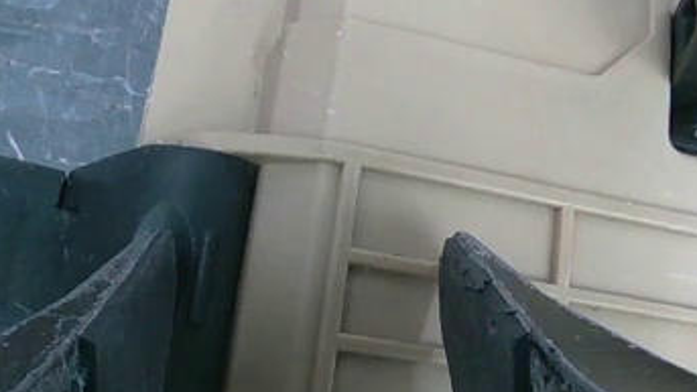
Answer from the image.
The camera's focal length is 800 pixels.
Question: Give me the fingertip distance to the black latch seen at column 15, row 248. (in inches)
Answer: Approx. 2.9 in.

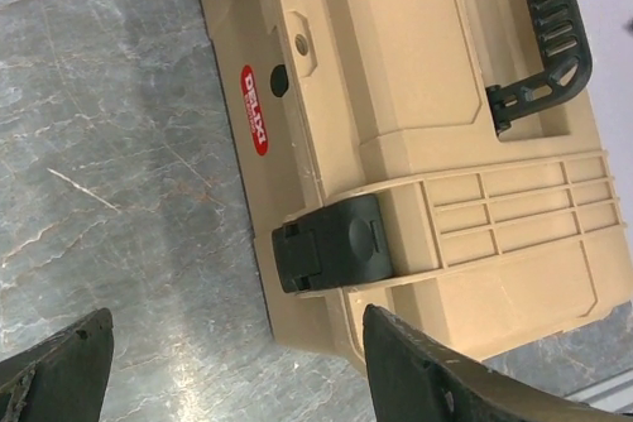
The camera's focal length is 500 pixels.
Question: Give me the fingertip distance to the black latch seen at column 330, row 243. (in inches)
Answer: Approx. 6.4 in.

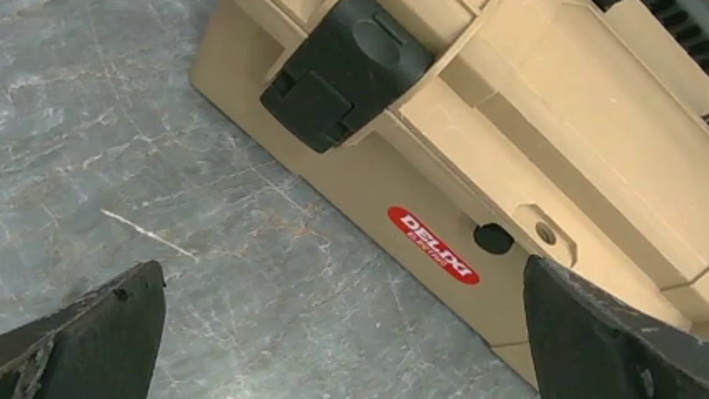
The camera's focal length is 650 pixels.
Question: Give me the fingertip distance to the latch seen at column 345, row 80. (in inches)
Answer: Approx. 7.1 in.

